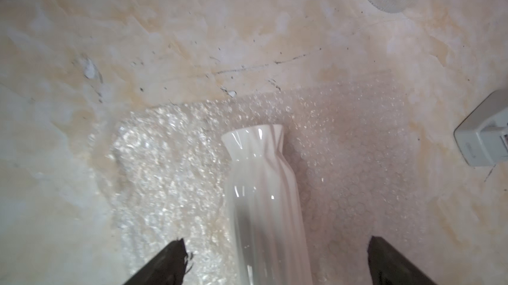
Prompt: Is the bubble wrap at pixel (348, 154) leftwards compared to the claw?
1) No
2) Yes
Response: 1

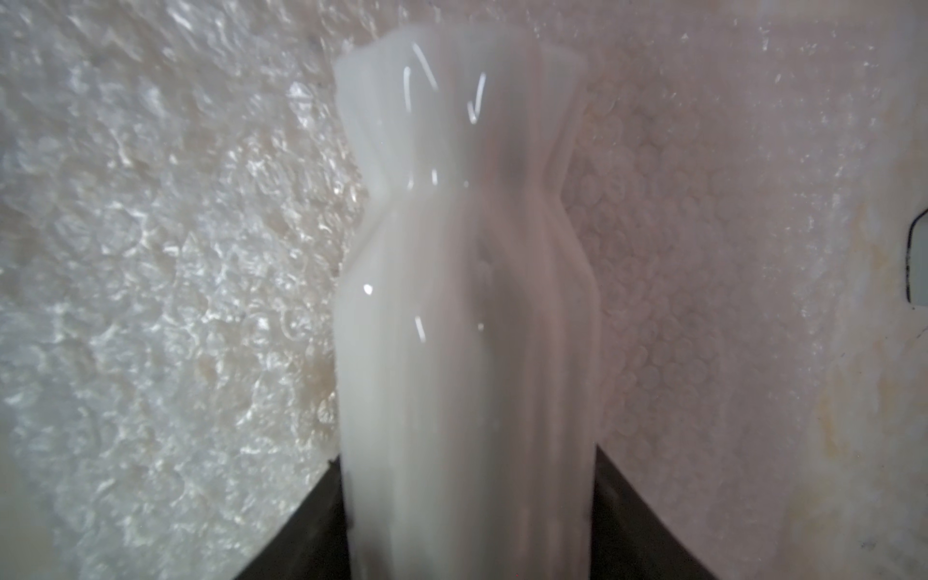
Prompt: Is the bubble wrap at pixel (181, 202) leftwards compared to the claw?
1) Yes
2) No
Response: 1

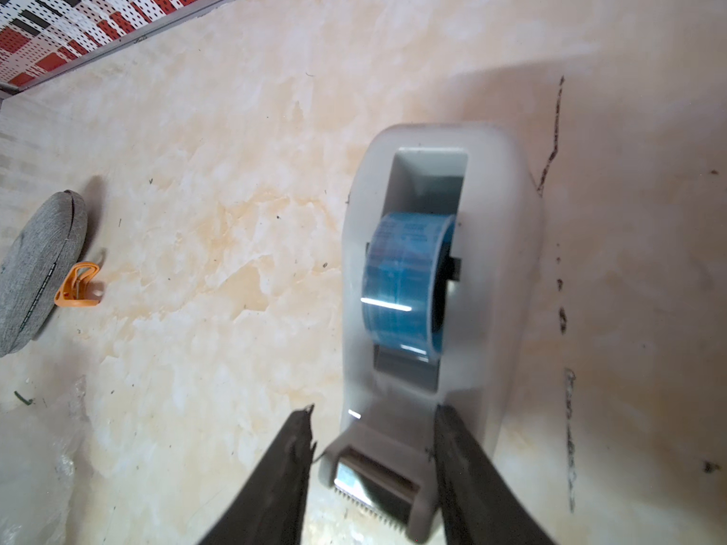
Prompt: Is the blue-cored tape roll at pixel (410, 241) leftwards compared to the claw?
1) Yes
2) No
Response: 2

